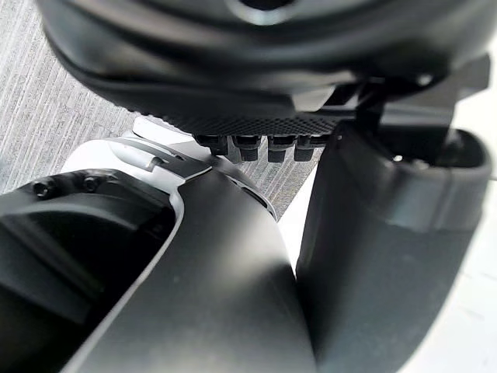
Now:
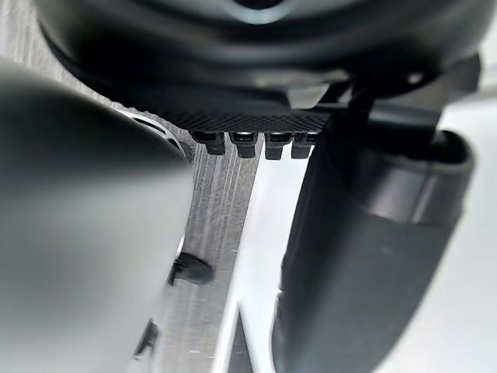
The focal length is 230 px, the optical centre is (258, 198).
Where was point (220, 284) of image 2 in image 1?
hidden
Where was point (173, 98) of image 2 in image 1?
on the gripper
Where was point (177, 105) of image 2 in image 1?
on the gripper
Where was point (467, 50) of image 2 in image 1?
on the gripper
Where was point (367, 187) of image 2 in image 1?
on the gripper
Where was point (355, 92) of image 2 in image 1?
on the gripper
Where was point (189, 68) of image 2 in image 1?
on the gripper
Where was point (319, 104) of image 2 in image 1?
on the gripper
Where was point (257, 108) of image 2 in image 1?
on the gripper
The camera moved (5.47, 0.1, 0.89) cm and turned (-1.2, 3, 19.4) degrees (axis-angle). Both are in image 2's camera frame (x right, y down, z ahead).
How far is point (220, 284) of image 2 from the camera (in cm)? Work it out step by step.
Same point in image 1: hidden, so can't triangulate
Estimated depth ≈ 68.5 cm
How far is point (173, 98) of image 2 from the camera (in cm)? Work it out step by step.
Same point in image 1: it moves with the camera, so can't triangulate
Estimated depth ≈ 5.9 cm
